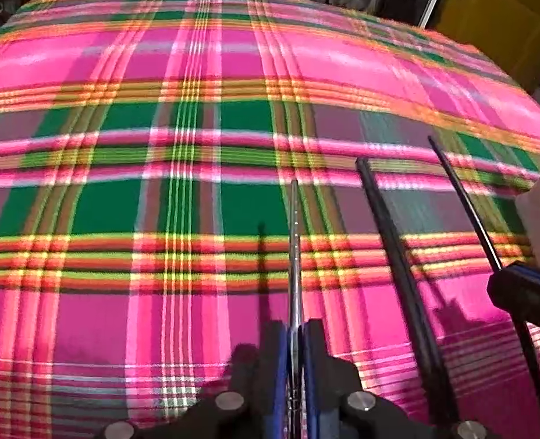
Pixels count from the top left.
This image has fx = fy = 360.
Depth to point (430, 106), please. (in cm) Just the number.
30
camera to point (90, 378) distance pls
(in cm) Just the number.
12
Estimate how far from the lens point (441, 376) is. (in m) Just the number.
0.14
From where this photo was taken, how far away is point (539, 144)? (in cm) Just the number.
33
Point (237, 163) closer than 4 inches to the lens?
No.
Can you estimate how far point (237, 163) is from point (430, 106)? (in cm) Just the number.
21
